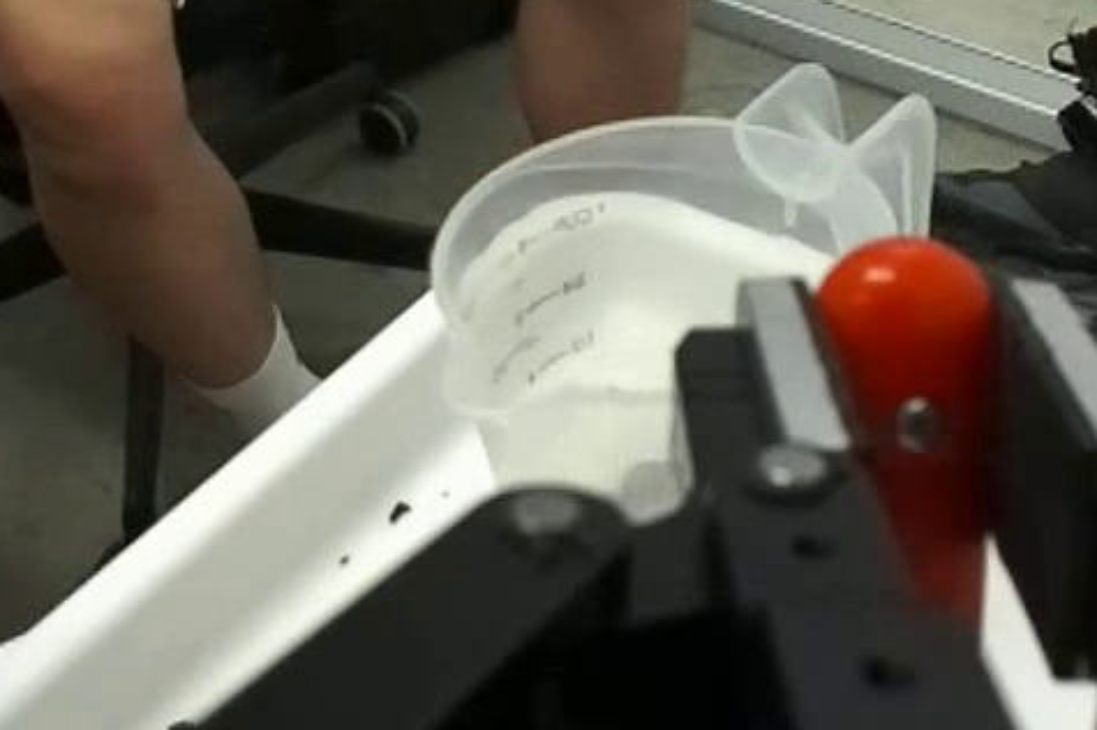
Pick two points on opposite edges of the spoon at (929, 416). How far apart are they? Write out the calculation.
Actual size ≈ 3.8 cm
Opposite edges: (890, 240), (974, 616)
Apparent size = √((974 - 890)² + (616 - 240)²) = 385 px
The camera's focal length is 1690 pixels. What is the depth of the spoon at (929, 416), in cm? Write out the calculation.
Depth = focal length · actual size / apparent size = 1690 · 3.8 / 385 = 16.7 cm
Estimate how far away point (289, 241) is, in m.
1.453
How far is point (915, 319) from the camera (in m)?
0.159
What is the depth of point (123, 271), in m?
1.031
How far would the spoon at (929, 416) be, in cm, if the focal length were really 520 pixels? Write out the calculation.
Depth = focal length · actual size / apparent size = 520 · 3.8 / 385 = 5.1 cm
